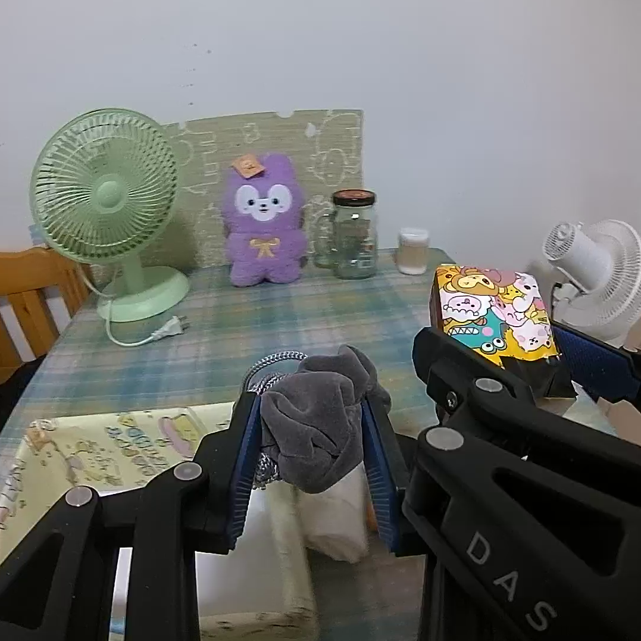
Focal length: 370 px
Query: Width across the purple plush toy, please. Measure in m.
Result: I'd estimate 0.126 m.
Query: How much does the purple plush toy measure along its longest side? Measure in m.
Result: I make the purple plush toy about 0.180 m.
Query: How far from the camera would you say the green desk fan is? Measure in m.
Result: Maybe 0.390 m.
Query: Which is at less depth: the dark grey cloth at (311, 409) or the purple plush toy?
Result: The dark grey cloth, by the look of it.
